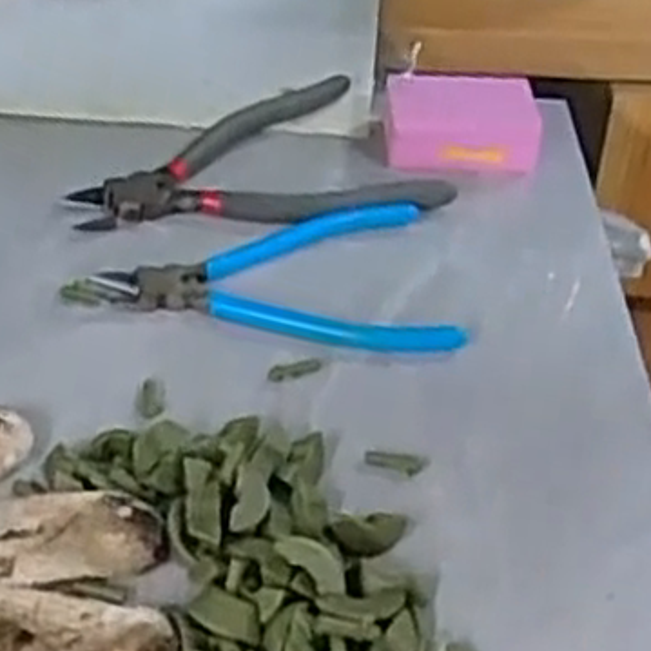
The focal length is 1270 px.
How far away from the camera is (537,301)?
21.63 inches

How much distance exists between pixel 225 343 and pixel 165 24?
0.906ft

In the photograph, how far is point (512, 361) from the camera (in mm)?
520

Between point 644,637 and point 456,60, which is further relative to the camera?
point 456,60

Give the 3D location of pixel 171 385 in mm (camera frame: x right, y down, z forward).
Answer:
(-61, 23, 497)

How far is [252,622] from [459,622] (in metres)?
0.066

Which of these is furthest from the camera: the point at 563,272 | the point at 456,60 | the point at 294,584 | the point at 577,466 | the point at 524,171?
the point at 456,60

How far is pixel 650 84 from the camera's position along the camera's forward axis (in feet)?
2.499

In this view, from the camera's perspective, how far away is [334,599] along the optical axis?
0.403 meters

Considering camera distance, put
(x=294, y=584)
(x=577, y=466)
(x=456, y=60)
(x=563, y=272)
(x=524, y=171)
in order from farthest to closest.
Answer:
1. (x=456, y=60)
2. (x=524, y=171)
3. (x=563, y=272)
4. (x=577, y=466)
5. (x=294, y=584)

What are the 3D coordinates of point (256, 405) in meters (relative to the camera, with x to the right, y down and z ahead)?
(-0.027, 0.030, 0.490)

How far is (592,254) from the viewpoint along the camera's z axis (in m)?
0.576

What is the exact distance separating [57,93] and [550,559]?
385 mm

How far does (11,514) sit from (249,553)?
8.1 cm

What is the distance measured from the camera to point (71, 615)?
398 mm

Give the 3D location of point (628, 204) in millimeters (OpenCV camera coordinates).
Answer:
(185, -76, 796)

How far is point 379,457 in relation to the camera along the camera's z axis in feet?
1.536

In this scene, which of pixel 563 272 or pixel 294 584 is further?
pixel 563 272

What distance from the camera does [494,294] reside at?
0.551 m

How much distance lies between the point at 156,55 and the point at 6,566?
1.233ft

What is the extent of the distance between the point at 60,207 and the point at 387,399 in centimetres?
19.6

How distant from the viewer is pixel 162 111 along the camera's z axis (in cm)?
67.2
